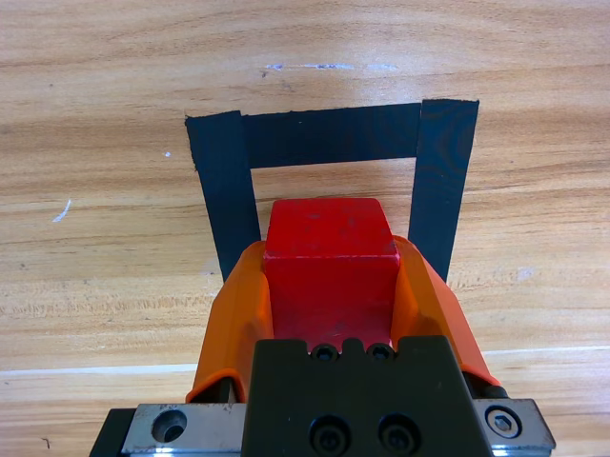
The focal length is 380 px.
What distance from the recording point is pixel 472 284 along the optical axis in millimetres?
172

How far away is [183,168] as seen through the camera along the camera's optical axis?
0.466 ft

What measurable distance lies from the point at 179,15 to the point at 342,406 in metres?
0.119

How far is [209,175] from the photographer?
0.143 m

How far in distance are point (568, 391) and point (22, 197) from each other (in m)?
0.294

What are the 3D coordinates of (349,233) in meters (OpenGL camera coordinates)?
(0.014, -0.001, -0.118)

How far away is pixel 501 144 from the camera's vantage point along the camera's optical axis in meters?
0.137

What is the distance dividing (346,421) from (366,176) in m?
0.098

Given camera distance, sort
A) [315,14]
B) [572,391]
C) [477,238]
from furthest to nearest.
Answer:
[572,391] → [477,238] → [315,14]

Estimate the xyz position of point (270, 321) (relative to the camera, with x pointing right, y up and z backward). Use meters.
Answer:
(-0.010, -0.027, -0.112)

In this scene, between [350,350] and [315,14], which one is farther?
[315,14]

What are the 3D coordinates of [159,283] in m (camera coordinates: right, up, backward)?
(-0.066, -0.024, -0.172)

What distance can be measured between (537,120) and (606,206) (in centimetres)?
5.3

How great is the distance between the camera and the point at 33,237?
0.158 m

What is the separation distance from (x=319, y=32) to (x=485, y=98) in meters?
0.061

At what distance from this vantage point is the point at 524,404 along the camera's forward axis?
7.2 centimetres

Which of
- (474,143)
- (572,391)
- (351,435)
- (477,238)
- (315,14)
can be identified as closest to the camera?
(351,435)

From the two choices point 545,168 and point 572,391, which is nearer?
point 545,168

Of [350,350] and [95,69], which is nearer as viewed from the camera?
[350,350]

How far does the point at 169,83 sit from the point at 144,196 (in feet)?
0.152

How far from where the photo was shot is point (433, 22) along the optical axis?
116mm

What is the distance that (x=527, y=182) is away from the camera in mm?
145

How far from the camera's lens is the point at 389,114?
0.131 metres
